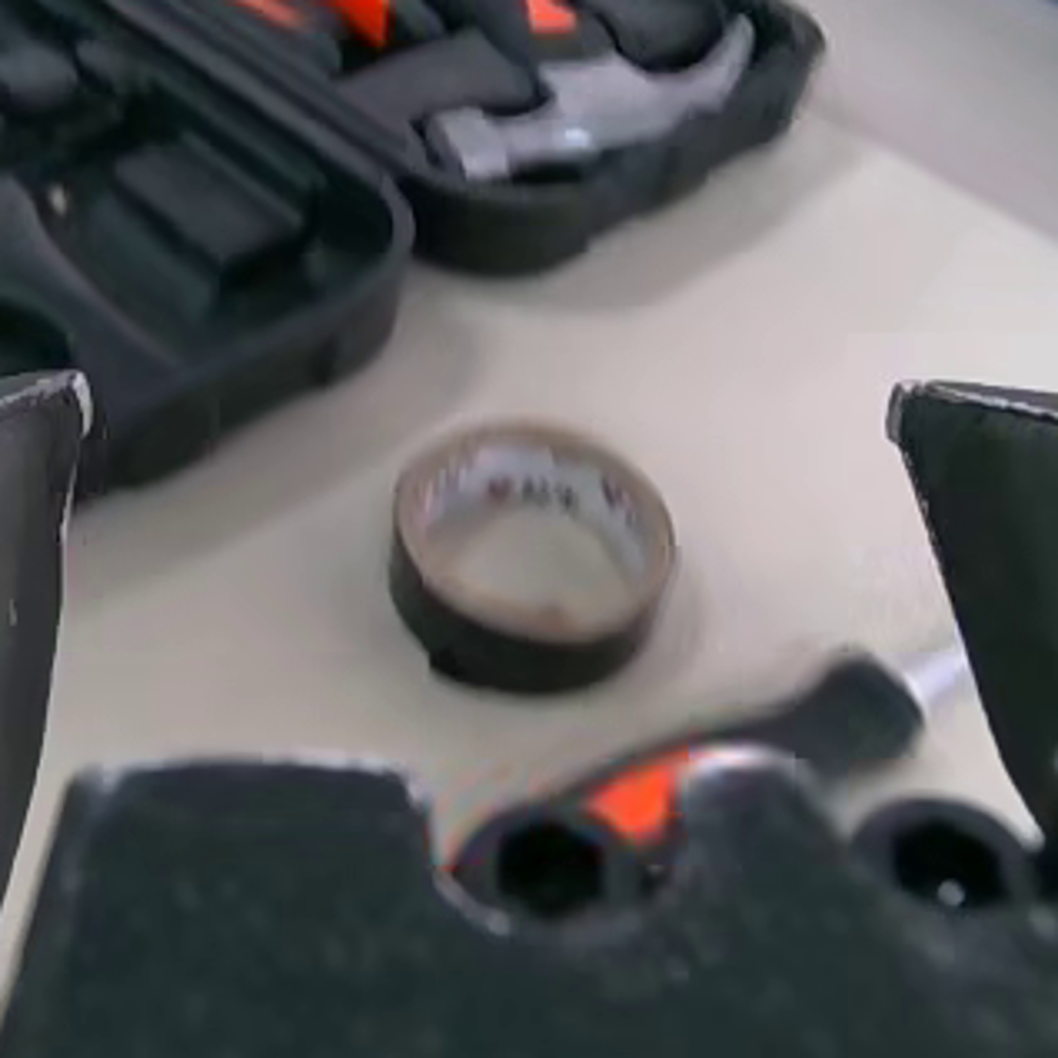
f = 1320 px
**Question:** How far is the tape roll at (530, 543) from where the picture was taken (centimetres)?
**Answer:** roughly 24.0 cm

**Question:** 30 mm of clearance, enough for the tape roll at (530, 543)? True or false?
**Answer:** false

